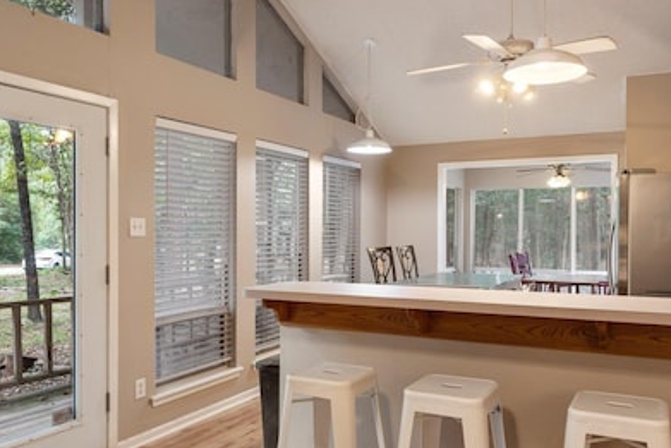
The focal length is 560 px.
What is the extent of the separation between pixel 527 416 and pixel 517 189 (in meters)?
7.72

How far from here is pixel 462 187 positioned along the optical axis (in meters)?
9.80

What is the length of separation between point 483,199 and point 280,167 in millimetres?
5635

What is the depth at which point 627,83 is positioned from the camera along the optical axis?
4.74 m

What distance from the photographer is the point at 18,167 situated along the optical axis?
2979 mm

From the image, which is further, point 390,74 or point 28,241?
point 390,74

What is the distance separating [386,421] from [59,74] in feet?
8.18

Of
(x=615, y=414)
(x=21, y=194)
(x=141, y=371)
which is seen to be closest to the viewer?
(x=615, y=414)

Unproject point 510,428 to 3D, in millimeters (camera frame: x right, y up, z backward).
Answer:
(737, -858, -2285)

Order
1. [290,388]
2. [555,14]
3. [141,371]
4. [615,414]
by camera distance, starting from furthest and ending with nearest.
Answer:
[555,14] → [141,371] → [290,388] → [615,414]

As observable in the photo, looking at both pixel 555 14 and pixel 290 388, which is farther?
pixel 555 14

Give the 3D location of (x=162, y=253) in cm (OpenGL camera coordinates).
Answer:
(-116, -20, -391)

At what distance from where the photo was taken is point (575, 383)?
2157 millimetres

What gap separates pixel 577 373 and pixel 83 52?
10.0 feet

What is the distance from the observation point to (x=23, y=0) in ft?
10.1

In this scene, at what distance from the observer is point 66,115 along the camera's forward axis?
3.18 metres

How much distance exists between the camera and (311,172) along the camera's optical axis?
5.48m

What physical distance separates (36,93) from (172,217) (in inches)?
47.3

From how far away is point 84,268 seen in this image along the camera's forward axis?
3.28 meters

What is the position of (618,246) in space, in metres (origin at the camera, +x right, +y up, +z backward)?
(2.09, -0.16, -3.98)

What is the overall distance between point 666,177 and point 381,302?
8.26 ft

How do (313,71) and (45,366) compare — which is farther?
(313,71)

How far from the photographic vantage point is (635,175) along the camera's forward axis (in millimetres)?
3749
